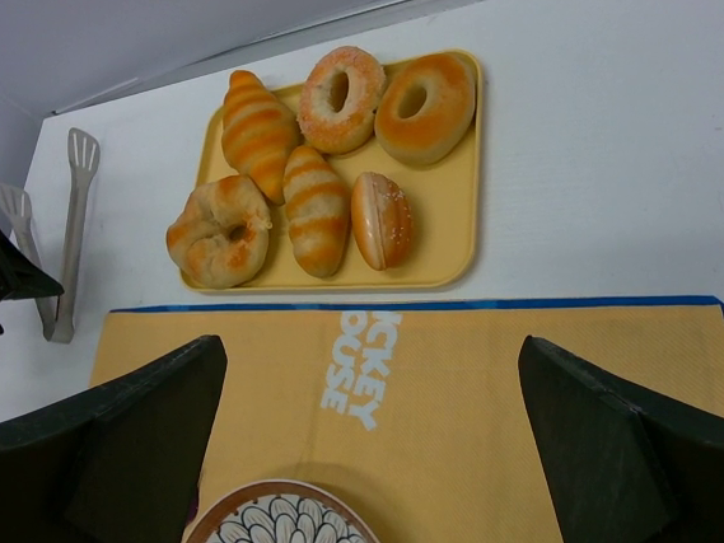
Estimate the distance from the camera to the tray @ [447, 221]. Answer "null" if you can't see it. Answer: The depth is 40.9cm.
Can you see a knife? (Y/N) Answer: N
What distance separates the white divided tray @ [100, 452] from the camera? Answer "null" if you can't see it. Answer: null
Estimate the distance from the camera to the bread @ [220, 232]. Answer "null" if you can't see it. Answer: About 47.5cm.
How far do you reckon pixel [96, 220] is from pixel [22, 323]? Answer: Best guess: 16.1cm.
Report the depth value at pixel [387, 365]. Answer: That's 39.5cm.
